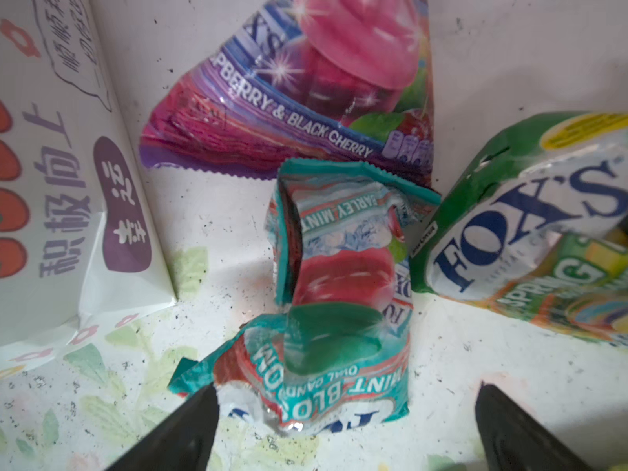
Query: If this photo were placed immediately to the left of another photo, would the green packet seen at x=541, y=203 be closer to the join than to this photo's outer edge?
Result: Yes.
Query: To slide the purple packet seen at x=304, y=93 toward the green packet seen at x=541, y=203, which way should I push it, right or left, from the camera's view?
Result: Right.
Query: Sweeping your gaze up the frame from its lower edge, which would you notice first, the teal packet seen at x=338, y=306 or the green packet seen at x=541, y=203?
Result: The teal packet.
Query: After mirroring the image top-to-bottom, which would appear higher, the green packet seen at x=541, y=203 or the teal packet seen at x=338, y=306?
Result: The teal packet.
